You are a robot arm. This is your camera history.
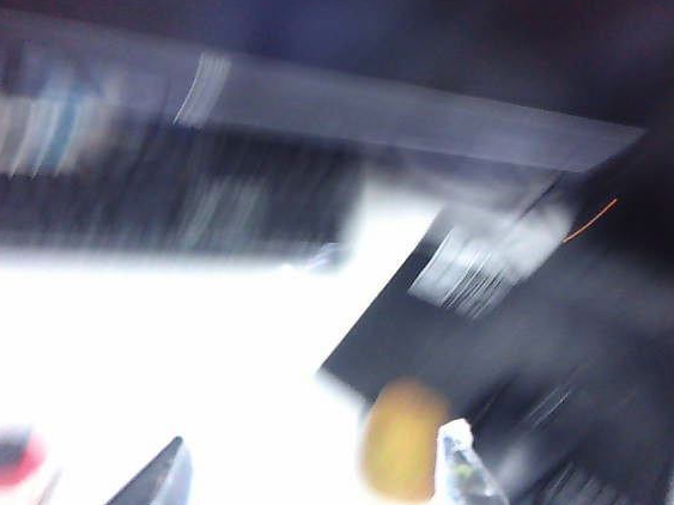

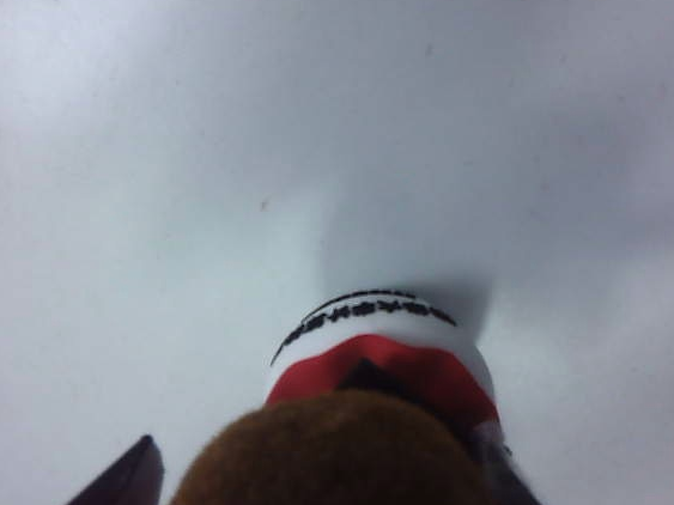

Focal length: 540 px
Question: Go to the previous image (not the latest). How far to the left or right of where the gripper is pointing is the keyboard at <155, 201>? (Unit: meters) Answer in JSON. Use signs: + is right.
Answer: {"right_m": -0.173}

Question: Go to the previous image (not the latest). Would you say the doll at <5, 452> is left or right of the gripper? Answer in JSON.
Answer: {"result": "left"}

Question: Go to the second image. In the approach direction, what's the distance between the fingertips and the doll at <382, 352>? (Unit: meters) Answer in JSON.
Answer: {"result_m": 0.024}

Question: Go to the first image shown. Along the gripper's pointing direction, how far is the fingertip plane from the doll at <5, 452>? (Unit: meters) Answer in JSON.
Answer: {"result_m": 0.125}

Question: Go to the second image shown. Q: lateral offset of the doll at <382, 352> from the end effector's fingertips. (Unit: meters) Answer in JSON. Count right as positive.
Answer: {"right_m": 0.012}

